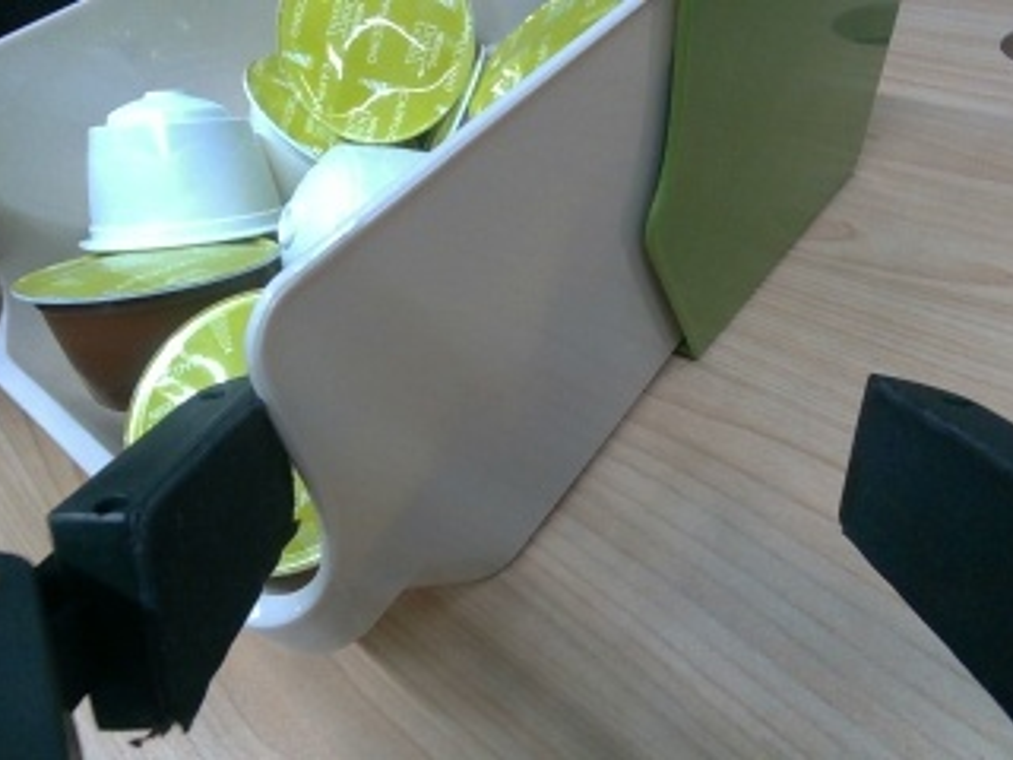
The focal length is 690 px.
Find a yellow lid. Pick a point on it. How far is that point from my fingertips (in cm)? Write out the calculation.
Where the fingertips would meet: at (553, 419), depth: about 11.2 cm
Yellow lid: at (381, 61), depth: about 17.7 cm
Forward = object depth - fingertip depth = 17.7 - 11.2 = 6.5 cm
Right of the fingertips: about -3.9 cm
Down from the fingertips: about -8.9 cm
Straight-line distance = sqrt(forward^2 + right^2 + down^2) = sqrt(6.5^2 + (-3.9)^2 + (-8.9)^2) = 11.7 cm
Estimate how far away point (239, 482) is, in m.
0.078
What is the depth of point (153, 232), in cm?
16.6
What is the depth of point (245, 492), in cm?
7.9
